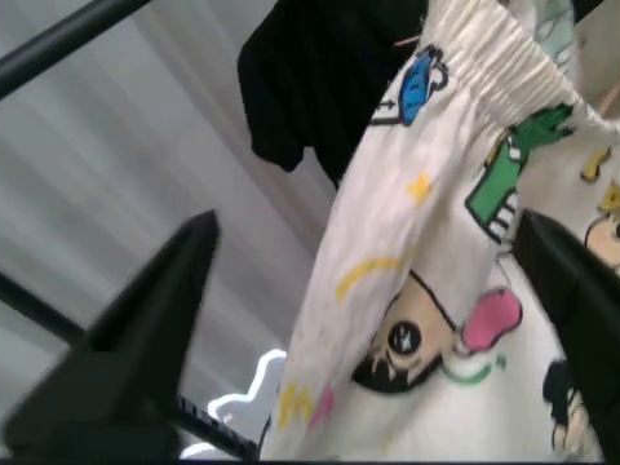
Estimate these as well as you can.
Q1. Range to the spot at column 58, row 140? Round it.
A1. ~80 centimeters

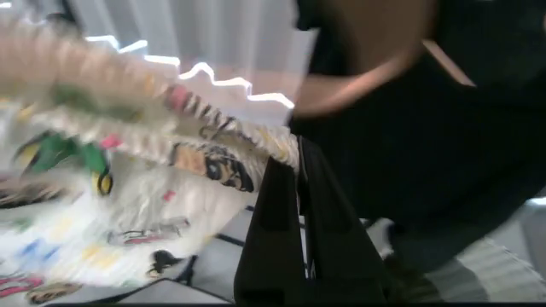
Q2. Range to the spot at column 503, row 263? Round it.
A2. ~69 centimeters

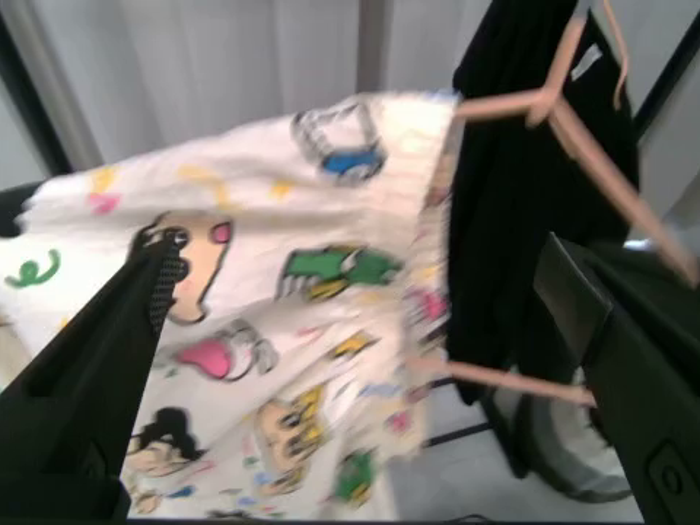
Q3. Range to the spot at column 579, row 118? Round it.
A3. ~54 centimeters

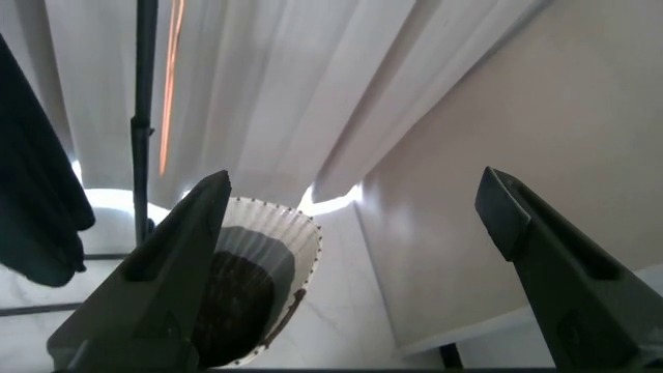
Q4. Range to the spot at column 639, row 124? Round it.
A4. ~76 centimeters

